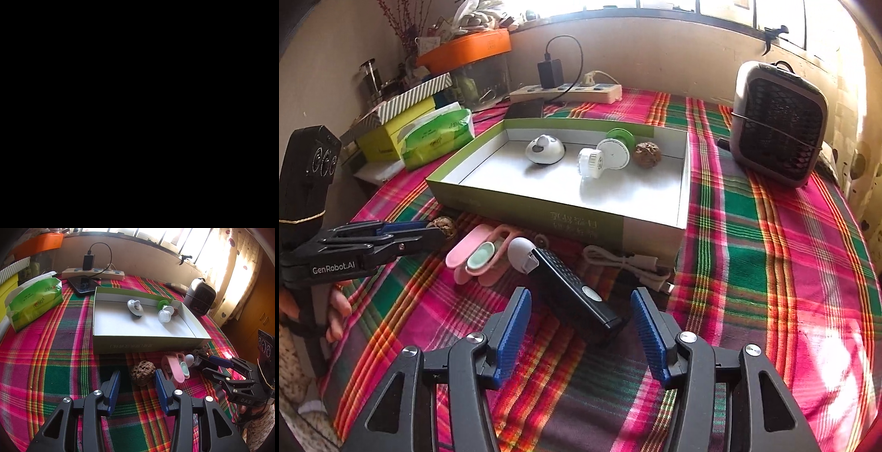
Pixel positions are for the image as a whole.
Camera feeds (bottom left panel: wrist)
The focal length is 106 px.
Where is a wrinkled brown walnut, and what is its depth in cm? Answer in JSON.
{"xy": [142, 373], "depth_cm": 11.3}
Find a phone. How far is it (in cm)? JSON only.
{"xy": [84, 284], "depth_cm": 24.1}
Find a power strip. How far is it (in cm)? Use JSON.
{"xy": [93, 273], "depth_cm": 30.0}
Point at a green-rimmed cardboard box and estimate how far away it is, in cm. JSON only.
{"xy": [146, 347], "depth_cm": 15.0}
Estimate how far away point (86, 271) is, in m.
0.290
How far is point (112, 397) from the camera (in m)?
0.075
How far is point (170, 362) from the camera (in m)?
0.139
